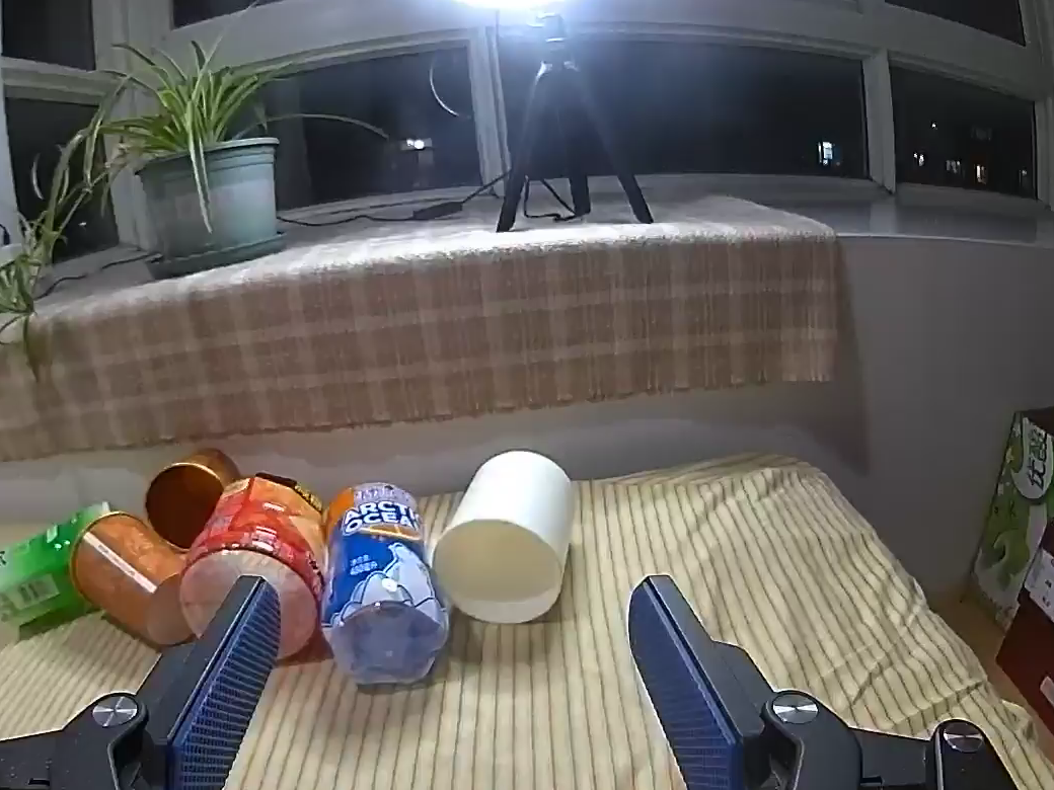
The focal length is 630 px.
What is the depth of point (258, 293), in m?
0.447
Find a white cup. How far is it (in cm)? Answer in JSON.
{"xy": [504, 546], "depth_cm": 32.6}
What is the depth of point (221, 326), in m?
0.457
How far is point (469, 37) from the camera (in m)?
0.989
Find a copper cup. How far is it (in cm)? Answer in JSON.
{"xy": [182, 496], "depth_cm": 44.1}
